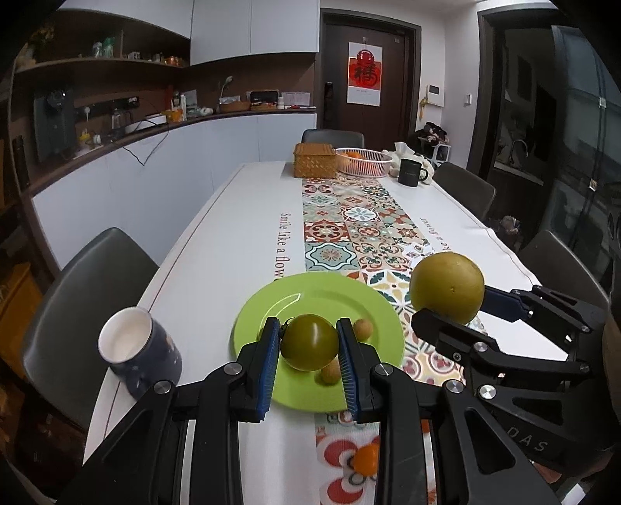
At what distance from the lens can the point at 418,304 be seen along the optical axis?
0.131 m

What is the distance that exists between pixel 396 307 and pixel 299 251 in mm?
215

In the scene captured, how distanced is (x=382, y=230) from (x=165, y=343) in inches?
19.60

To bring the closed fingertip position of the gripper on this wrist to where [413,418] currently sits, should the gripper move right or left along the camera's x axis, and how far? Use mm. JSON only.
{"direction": "right", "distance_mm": 30}

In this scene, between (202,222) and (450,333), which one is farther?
(202,222)

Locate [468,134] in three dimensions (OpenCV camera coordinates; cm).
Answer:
(133.4, -107.0, 142.9)

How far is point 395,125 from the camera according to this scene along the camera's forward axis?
202.2 centimetres

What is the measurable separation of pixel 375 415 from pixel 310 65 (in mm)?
2286

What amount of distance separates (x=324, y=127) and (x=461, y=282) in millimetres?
2359

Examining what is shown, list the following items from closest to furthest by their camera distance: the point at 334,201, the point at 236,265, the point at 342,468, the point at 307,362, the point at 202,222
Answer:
the point at 307,362 → the point at 342,468 → the point at 236,265 → the point at 202,222 → the point at 334,201

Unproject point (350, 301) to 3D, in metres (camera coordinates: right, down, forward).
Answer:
(0.063, 0.056, 0.349)

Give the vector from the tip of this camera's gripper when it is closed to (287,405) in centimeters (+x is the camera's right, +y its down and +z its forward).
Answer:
(-2.1, 11.1, 8.5)

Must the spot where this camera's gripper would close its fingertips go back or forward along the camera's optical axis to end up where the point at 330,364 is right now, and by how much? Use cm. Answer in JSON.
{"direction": "forward", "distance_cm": 11.7}

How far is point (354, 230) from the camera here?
53.9cm

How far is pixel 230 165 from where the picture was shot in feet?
5.878

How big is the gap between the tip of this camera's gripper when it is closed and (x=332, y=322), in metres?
0.202

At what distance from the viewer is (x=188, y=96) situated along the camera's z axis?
5.232 ft

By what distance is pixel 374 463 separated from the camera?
157 millimetres

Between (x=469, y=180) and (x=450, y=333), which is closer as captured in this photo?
(x=450, y=333)

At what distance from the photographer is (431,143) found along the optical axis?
1696 millimetres

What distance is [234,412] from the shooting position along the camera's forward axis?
2.48 inches

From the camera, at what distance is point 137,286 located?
0.389 m

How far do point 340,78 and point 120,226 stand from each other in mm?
2169

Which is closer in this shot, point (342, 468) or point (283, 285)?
point (342, 468)

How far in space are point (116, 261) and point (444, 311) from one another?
0.509 meters

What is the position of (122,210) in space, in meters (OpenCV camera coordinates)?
(-0.807, -0.232, 0.788)

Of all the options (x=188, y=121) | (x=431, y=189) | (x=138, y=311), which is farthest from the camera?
(x=188, y=121)
